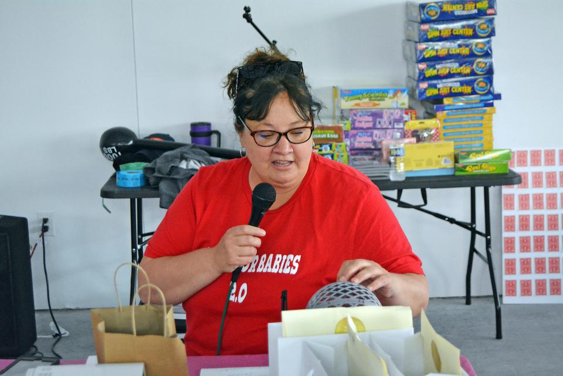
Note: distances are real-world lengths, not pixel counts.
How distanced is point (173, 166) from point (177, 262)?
1.29 meters

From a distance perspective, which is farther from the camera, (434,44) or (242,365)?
(434,44)

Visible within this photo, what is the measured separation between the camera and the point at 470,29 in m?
3.15

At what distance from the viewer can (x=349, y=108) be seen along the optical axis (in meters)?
3.24

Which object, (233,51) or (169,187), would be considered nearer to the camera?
(169,187)

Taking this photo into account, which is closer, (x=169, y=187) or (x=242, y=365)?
(x=242, y=365)

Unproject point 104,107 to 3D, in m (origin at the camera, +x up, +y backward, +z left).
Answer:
(0.42, -3.48, 0.94)

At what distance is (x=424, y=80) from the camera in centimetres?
321

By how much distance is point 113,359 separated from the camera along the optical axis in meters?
1.11

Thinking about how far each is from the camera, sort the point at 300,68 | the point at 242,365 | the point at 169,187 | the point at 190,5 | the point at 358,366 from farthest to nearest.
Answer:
the point at 190,5, the point at 169,187, the point at 300,68, the point at 242,365, the point at 358,366

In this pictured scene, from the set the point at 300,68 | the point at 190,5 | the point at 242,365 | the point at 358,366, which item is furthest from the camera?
the point at 190,5

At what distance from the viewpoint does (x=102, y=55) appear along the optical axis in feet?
11.3

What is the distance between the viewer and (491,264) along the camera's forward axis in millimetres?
3213

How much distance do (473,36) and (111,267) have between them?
2.25 m

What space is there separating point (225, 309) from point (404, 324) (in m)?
0.60

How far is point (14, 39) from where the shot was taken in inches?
134

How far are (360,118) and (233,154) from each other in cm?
64

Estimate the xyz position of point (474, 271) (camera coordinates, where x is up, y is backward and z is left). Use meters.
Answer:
(-0.47, -3.71, -1.08)

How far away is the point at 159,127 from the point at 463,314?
1.90 m

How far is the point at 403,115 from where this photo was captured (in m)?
3.17

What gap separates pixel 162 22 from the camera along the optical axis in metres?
3.41

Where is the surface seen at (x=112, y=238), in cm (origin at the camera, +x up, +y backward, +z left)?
(-28, -363, 93)

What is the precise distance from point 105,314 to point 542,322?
2806 mm
